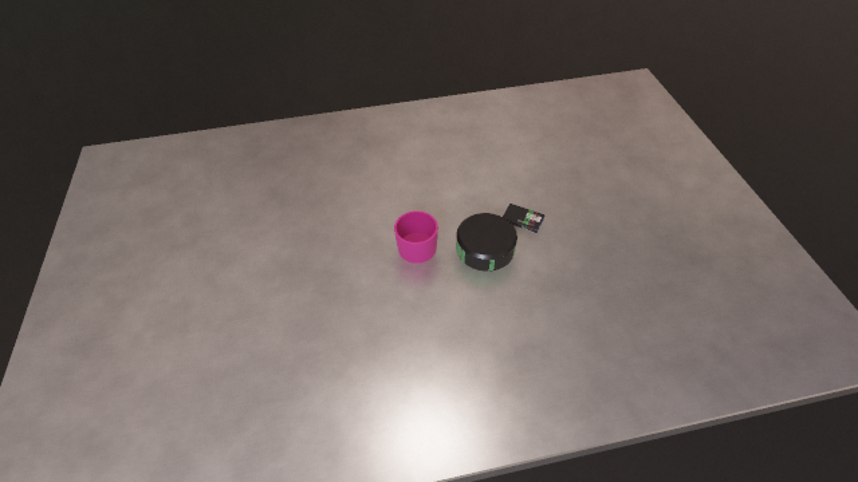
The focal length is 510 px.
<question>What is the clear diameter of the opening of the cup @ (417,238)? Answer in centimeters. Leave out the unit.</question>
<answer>5.5</answer>
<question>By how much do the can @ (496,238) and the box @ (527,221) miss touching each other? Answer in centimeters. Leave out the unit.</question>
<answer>1.7</answer>
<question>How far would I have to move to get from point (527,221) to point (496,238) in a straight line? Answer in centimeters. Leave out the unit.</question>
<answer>8.2</answer>
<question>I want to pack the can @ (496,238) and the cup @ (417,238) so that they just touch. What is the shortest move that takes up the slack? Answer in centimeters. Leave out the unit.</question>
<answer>2.6</answer>
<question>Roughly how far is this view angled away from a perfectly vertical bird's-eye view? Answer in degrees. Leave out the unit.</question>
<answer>39</answer>
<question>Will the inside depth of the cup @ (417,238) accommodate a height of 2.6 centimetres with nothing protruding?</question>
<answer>Yes.</answer>
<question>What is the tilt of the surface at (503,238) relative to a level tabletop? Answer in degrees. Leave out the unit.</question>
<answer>0</answer>
